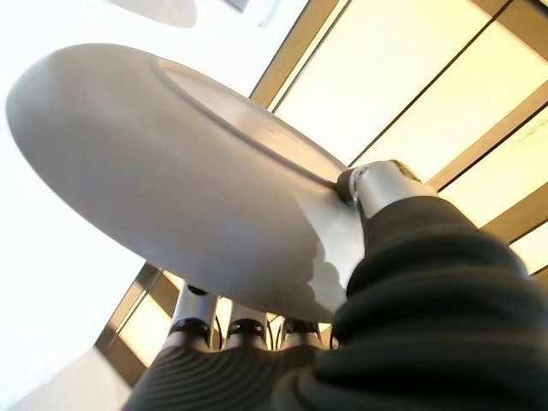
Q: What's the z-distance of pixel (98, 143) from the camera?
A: Approximately 7.6 centimetres.
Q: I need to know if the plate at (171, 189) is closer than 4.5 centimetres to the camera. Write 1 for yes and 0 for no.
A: 0
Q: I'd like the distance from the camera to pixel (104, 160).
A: Approximately 7.6 centimetres.
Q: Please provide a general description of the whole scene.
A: A robotic hand with dark, ribbed fingers and metallic-looking fingertips holds a pale, round, plate-like object. Behind it are bright, glowing panels separated by brown strips, along with a very bright white area on the left.
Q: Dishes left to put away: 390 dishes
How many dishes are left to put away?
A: There are 390 dishes left to put away.
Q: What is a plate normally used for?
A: A plate is normally used for serving or holding food.
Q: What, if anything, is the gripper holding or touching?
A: The gripper is holding a pale, round, plate-like object.
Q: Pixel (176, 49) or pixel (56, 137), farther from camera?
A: Pixel (176, 49).
